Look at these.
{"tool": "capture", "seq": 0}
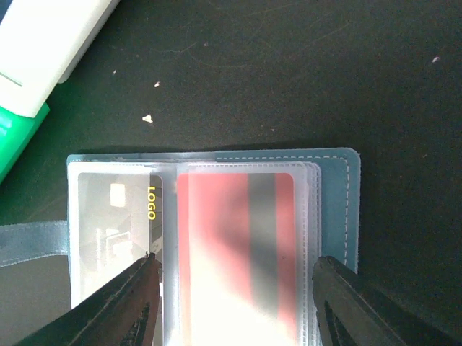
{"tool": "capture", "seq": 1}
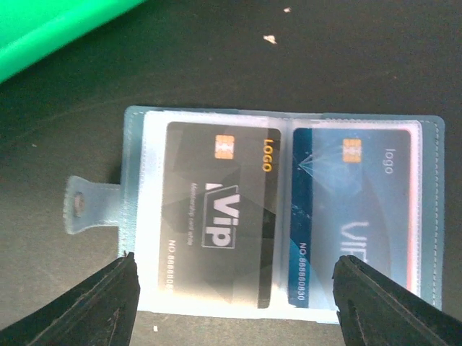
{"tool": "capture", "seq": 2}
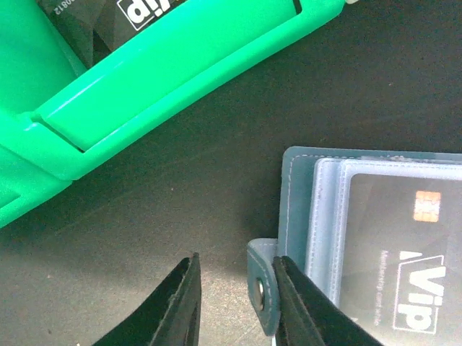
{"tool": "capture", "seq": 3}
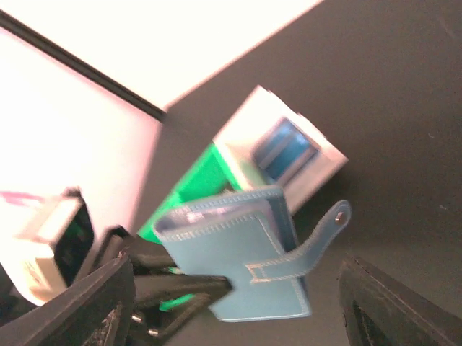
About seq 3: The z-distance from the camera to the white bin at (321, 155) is 347 millimeters.
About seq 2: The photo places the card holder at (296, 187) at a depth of 115 millimeters.
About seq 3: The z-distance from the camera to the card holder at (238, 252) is 163 millimeters.
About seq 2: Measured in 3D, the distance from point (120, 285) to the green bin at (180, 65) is 111 millimeters.
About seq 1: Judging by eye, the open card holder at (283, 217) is 132 millimeters from the camera.
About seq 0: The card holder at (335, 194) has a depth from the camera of 99 millimeters.
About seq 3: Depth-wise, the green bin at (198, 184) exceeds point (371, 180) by 173 millimeters.
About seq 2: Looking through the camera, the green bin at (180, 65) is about 90 millimeters away.
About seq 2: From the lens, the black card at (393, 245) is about 100 millimeters away.
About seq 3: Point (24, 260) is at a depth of 154 millimeters.
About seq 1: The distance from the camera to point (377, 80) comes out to 144 millimeters.
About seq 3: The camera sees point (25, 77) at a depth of 745 millimeters.
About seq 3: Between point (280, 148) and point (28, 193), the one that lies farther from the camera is point (28, 193).
